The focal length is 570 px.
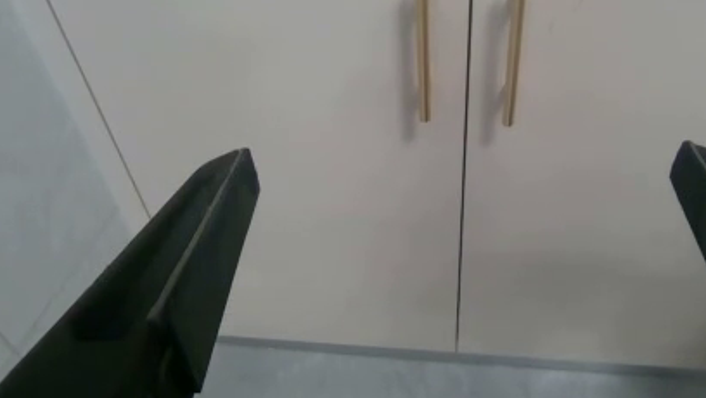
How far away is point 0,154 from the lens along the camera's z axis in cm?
54.9

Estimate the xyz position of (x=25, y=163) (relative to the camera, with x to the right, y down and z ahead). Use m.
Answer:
(-0.308, -0.034, 0.574)

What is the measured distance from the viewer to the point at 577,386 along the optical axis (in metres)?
0.846

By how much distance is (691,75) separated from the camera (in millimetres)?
438

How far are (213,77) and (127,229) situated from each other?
0.278 metres

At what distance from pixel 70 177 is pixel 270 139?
222mm

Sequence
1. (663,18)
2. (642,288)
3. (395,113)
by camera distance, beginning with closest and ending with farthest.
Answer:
1. (663,18)
2. (395,113)
3. (642,288)

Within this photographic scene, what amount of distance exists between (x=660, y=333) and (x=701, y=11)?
0.456 meters

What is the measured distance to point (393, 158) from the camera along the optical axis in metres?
0.560

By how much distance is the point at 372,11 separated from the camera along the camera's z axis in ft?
1.496

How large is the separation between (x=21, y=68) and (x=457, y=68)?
401 mm

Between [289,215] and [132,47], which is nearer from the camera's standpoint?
[132,47]

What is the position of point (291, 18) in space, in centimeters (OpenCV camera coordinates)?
(-5.0, -15.1, 47.6)

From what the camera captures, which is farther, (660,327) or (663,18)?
(660,327)

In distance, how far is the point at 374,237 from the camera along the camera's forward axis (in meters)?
0.650

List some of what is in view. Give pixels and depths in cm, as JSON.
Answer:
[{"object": "cabinet doors", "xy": [601, 184], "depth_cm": 53.7}]

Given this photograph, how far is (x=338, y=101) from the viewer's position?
1.719ft

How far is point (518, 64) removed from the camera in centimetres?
43.5
